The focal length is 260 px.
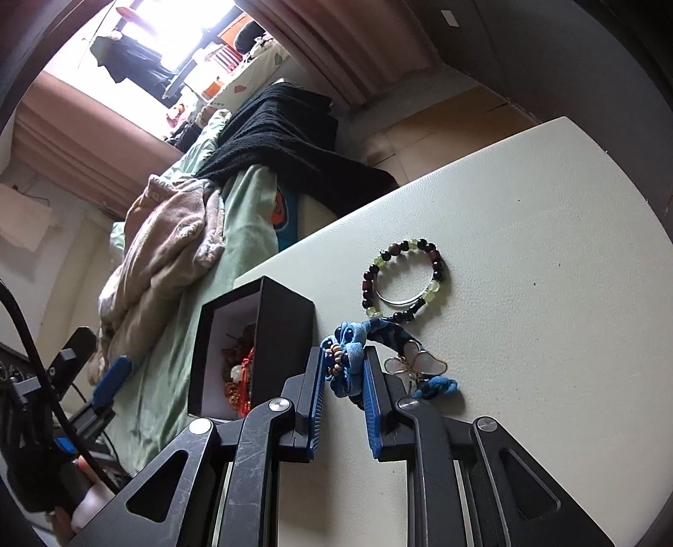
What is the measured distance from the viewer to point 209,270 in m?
0.410

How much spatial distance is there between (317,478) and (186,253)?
42.0 cm

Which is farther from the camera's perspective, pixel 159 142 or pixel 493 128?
pixel 159 142

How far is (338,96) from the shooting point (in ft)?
3.669

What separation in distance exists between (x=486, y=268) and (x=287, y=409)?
141mm

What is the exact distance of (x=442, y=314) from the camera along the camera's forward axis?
0.156 m

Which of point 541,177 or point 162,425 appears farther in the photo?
point 162,425

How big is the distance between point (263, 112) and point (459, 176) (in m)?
0.797

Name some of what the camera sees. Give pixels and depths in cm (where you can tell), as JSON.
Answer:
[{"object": "box", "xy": [286, 333], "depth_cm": 18.8}, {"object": "blue braided bracelet", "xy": [349, 349]}, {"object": "butterfly charm", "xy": [417, 362], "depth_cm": 13.1}]

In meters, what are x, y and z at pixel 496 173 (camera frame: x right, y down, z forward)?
(0.122, -0.091, 0.161)

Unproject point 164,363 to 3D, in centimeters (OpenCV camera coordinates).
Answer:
(-33.9, 14.2, 40.3)

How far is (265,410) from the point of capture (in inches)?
2.85

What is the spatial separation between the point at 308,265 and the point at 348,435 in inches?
6.20

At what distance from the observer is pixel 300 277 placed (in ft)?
0.824

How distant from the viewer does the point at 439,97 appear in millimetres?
885

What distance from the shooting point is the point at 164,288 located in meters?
0.397

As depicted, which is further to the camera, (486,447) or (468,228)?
(468,228)

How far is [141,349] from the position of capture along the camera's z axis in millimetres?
476
